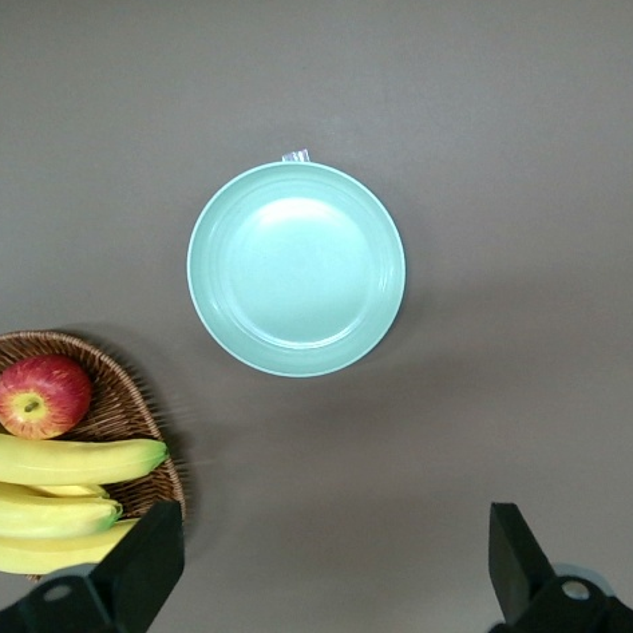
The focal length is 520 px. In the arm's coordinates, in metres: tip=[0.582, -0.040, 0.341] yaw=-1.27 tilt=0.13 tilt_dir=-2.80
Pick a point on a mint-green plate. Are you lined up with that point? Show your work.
Mint-green plate: pixel (296, 258)
Going straight down, the gripper lands at: (357, 305)
Error right in the image ~ -0.056 m
Error up in the image ~ 0.045 m
Image right, in the arm's axes = (cos(yaw), sin(yaw)) = (cos(-1.27), sin(-1.27)) = (0.296, -0.955)
Image up, in the arm's axes = (-sin(yaw), cos(yaw)) = (0.955, 0.296)
Move = error right * image right + error up * image up = -0.056 * (0.296, -0.955) + 0.045 * (0.955, 0.296) = (0.026, 0.067) m
New position = tip + move = (0.582, -0.040) + (0.026, 0.067) = (0.608, 0.027) m
Length of the move = sqrt(0.026**2 + 0.067**2) = 0.072 m
Lined up (within 0.02 m)? 0.072 >= 0.02, so no
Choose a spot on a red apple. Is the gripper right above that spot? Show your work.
Red apple: pixel (40, 395)
Going straight down, the gripper lands at: (357, 305)
Error right in the image ~ -0.274 m
Error up in the image ~ -0.060 m
Image right, in the arm's axes = (cos(yaw), sin(yaw)) = (cos(-1.27), sin(-1.27)) = (0.296, -0.955)
Image up, in the arm's axes = (-sin(yaw), cos(yaw)) = (0.955, 0.296)
Move = error right * image right + error up * image up = -0.274 * (0.296, -0.955) + (-0.060) * (0.955, 0.296) = (-0.138, 0.244) m
New position = tip + move = (0.582, -0.040) + (-0.138, 0.244) = (0.444, 0.204) m
Length of the move = sqrt((-0.138)**2 + 0.244**2) = 0.280 m
Lined up (within 0.02 m)? 0.280 >= 0.02, so no
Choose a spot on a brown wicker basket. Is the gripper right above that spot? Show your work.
Brown wicker basket: pixel (118, 415)
Going straight down, the gripper lands at: (357, 305)
Error right in the image ~ -0.240 m
Error up in the image ~ -0.105 m
Image right, in the arm's axes = (cos(yaw), sin(yaw)) = (cos(-1.27), sin(-1.27)) = (0.296, -0.955)
Image up, in the arm's axes = (-sin(yaw), cos(yaw)) = (0.955, 0.296)
Move = error right * image right + error up * image up = -0.240 * (0.296, -0.955) + (-0.105) * (0.955, 0.296) = (-0.171, 0.198) m
New position = tip + move = (0.582, -0.040) + (-0.171, 0.198) = (0.411, 0.158) m
Length of the move = sqrt((-0.171)**2 + 0.198**2) = 0.262 m
Lined up (within 0.02 m)? 0.262 >= 0.02, so no
